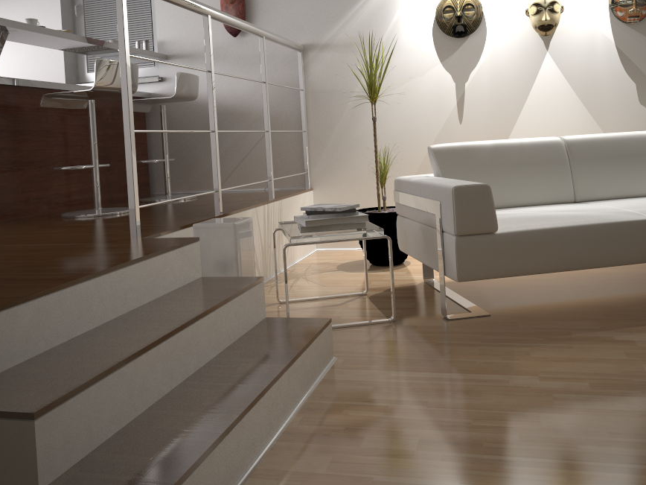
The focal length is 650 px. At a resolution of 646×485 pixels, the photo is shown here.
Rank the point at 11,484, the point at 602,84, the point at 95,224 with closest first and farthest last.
the point at 11,484 < the point at 95,224 < the point at 602,84

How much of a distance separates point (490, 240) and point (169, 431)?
5.11 feet

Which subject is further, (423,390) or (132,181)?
(132,181)

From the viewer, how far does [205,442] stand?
1.49 m

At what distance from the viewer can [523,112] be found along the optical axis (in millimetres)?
4250

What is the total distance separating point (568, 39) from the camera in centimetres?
410

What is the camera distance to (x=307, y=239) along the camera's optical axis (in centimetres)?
274

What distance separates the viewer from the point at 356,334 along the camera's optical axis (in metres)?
2.70

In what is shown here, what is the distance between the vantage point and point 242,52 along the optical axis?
15.5ft

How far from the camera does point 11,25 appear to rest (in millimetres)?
3351

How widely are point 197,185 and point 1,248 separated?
252 centimetres

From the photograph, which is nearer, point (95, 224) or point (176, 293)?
point (176, 293)

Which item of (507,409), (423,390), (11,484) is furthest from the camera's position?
(423,390)

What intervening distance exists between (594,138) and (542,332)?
1347 millimetres

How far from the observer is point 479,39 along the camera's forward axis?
4245mm

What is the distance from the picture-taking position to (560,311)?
2844 mm

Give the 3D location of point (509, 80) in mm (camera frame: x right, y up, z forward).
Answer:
(1251, 1081, 4240)

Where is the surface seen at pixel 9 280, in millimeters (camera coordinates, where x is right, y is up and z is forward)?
(-866, -101, 1854)

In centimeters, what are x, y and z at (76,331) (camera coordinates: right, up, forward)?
(-66, -23, 182)

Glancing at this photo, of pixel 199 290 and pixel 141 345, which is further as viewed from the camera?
pixel 199 290

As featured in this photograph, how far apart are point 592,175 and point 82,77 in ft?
13.2

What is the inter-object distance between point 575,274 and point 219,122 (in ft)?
8.99

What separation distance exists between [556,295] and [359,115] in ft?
6.67
